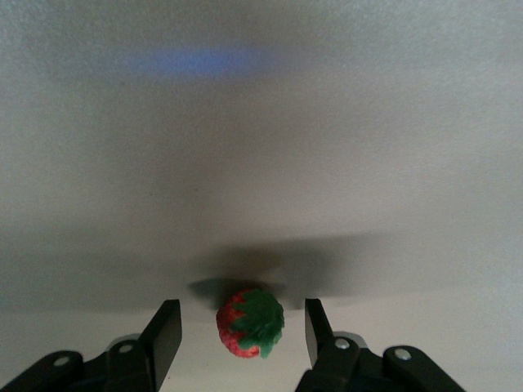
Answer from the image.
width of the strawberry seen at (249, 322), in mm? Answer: 32
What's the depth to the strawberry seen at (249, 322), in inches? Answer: 6
